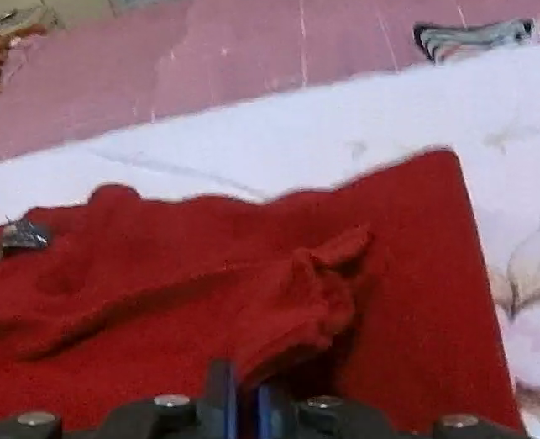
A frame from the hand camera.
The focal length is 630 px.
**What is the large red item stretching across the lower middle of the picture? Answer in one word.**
Cloth

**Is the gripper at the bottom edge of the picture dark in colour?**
Yes, the gripper is dark.

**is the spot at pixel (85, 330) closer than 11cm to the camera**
No

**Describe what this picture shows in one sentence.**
A dark gripper at the bottom edge is over a crumpled red cloth lying on a white surface with a faint floral pattern, with a pinkish area behind it.

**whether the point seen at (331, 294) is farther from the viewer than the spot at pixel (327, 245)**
No

